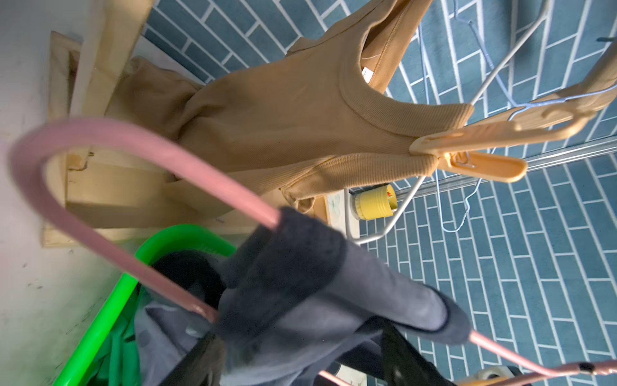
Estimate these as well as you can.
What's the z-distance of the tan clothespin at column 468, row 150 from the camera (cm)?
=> 11.5
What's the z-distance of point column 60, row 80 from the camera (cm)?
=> 25.6
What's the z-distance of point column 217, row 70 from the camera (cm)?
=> 44.7
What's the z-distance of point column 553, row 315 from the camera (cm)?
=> 57.7
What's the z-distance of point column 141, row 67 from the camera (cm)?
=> 32.2
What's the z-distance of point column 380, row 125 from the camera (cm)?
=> 17.1
